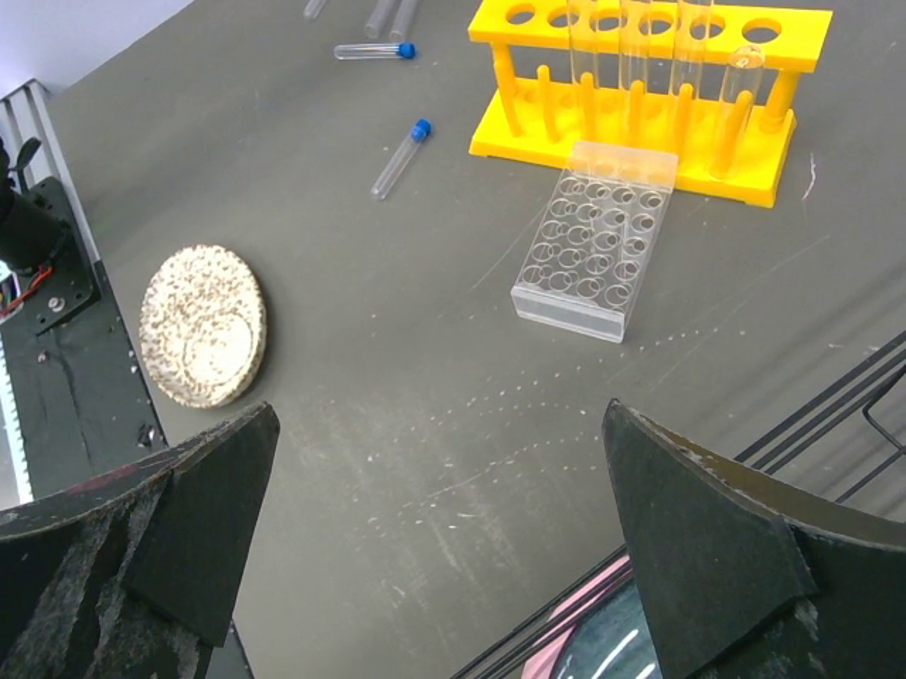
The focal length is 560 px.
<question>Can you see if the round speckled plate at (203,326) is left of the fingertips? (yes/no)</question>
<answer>yes</answer>
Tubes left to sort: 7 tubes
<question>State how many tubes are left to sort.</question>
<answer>7 tubes left</answer>
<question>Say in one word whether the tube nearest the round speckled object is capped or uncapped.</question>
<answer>Capped</answer>
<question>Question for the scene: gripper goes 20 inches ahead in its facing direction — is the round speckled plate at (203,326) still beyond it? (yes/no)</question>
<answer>no</answer>
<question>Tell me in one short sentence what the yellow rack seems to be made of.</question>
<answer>It seems to be made of plastic.</answer>
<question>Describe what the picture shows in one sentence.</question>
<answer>A gripper's two dark fingers reach over a scuffed grey surface holding a yellow rack of clear tubes, a clear holder with round holes, some loose tubes and a round speckled disc.</answer>
